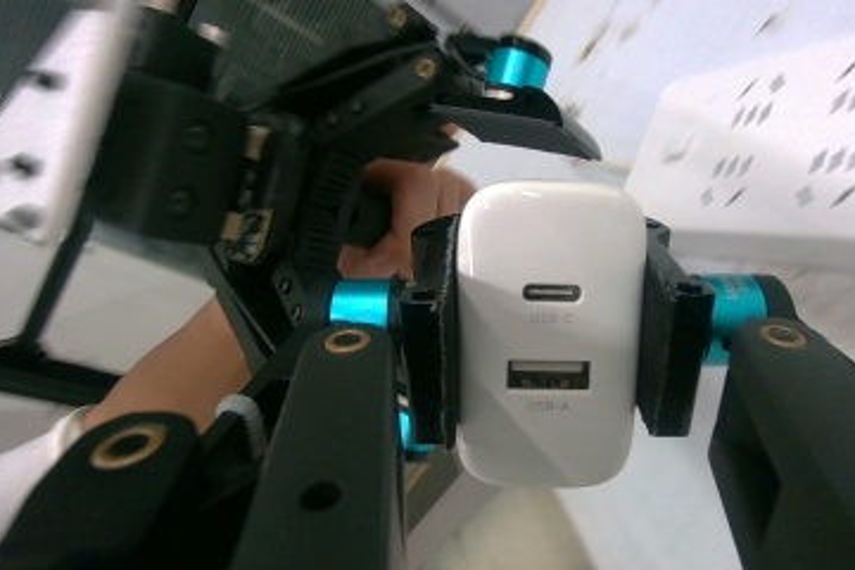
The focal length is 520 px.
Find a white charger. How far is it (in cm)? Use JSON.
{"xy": [552, 233], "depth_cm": 9.4}
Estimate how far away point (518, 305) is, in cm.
9.7
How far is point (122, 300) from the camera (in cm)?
186.1
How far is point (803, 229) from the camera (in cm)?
18.4
